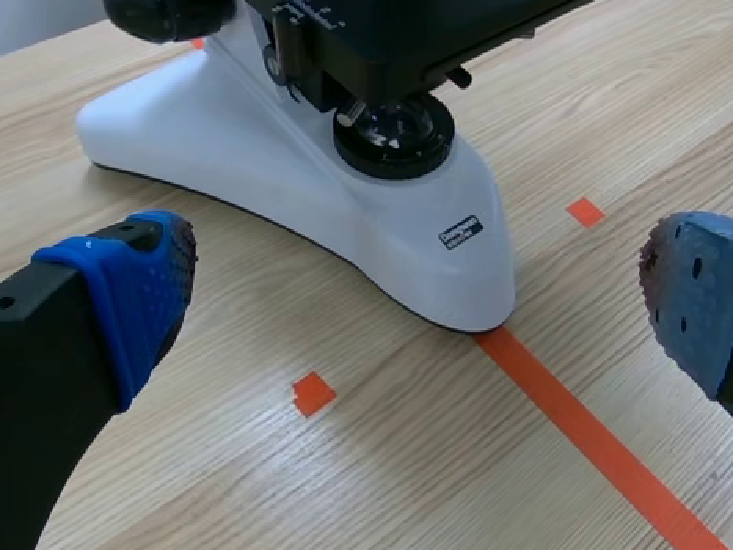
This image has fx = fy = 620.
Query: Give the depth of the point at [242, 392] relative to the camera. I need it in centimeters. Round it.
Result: I'd say 32 cm.
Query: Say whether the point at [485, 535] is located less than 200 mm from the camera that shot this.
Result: No.
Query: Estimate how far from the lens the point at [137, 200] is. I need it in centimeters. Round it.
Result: Estimated at 40 cm.
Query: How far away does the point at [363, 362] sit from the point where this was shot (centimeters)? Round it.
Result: 33 cm or so.
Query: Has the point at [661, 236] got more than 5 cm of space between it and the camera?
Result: Yes.
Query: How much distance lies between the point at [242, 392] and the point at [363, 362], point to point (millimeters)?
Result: 65 mm
